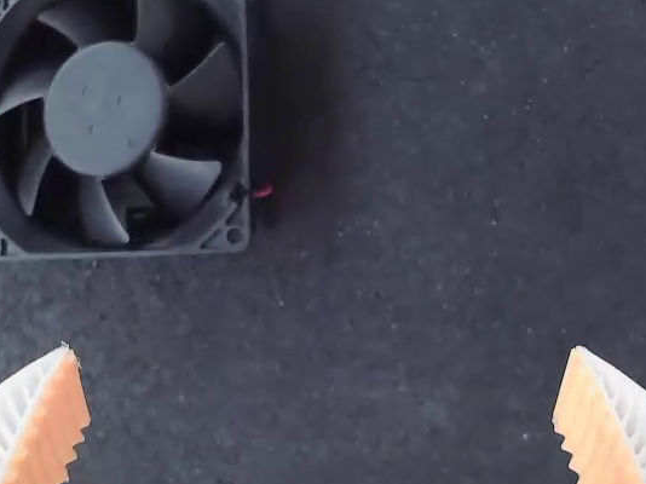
Query: Please report the distance between the lens and the point at x=353, y=104.
Result: 22.1cm
Query: Do you think the cooling fan seen at x=116, y=113 or the point at x=10, y=276 is closer to the camera?
Result: The cooling fan seen at x=116, y=113
Query: What distance separates the cooling fan seen at x=116, y=113 from the point at x=446, y=140?
Result: 10.9cm
Query: The point at x=0, y=157 from the point at x=427, y=13, distance?
Result: 15.4cm
Query: For my depth test, please say which of the point at x=242, y=10 and the point at x=446, y=140 is the farther object.
Result: The point at x=446, y=140
Query: Depth to the point at x=427, y=13, please.
Result: 21.6cm
Query: Guess how far the point at x=309, y=0 is from the lens.
Result: 21.8cm
Query: How far is the point at x=0, y=157 from me, looking through this camera?
Result: 19.8cm
